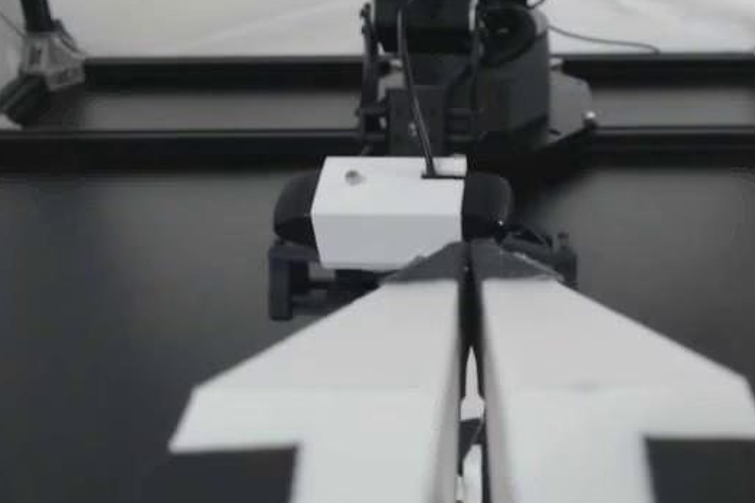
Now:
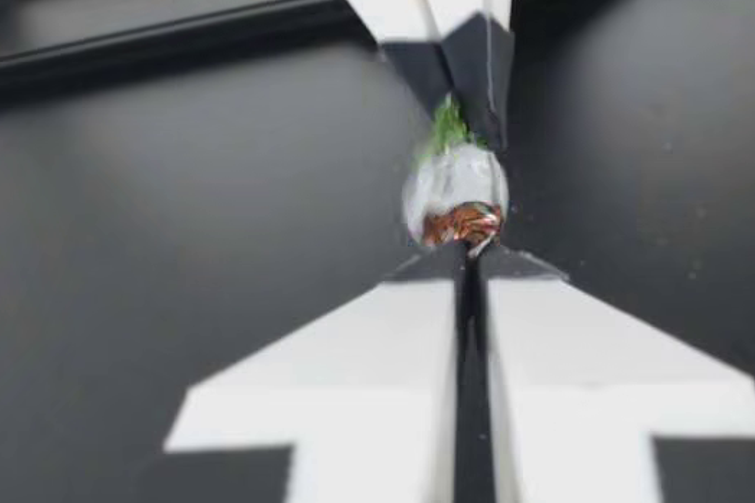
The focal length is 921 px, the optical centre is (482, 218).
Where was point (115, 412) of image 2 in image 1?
[144, 400]
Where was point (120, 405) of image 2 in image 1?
[148, 395]
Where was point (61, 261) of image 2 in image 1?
[108, 289]
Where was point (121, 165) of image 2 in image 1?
[166, 228]
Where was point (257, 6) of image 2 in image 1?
[294, 131]
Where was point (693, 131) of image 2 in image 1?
[618, 277]
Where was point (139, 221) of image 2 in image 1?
[176, 270]
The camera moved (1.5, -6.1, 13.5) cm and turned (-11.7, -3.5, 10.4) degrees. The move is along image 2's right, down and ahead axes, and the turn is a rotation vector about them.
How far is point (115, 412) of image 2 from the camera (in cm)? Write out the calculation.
In image 1: (144, 400)
Lens distortion: small
With the camera's turn undone = (144, 400) rotated by (11.7, 3.5, -10.4) degrees = (234, 259)
Disparity in y = 259 - 412 = -153 px
Pixels from centre = 259 - 218 = 41 px
Depth = (focal length · move down - pixels from centre · move ahead) / disparity = (921 · (-6.1) - 41 · 13.5) / (-153) = (-5618.1 - 553.5) / (-153) = -6171.6 / (-153) = 40.3 cm
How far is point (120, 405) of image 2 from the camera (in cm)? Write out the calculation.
In image 1: (148, 395)
Lens distortion: small
With the camera's turn undone = (148, 395) rotated by (11.7, 3.5, -10.4) degrees = (236, 254)
Disparity in y = 254 - 405 = -151 px
Pixels from centre = 254 - 218 = 36 px
Depth = (focal length · move down - pixels from centre · move ahead) / disparity = (921 · (-6.1) - 36 · 13.5) / (-151) = (-5618.1 - 486) / (-151) = -6104.1 / (-151) = 40.4 cm
